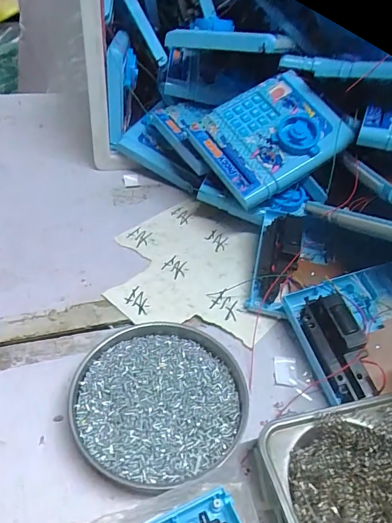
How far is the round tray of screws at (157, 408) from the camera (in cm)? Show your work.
Edge pixels: (67, 408), (249, 408)
Actual size ≈ 14.8 cm
Size in pixels = 249 - 67 = 182 px
Focal length ≈ 400 px
Depth = focal length * actual size / size in pixels = 400 * 14.8 / 182 = 32.5 cm
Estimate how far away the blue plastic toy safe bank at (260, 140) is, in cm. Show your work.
Edge pixels: (213, 172), (324, 101)
Actual size ≈ 15.7 cm
Size in pixels = sqrt((324 - 213)^2 + (172 - 101)^2) = 132 px
Depth = focal length * actual size / size in pixels = 400 * 15.7 / 132 = 47.6 cm
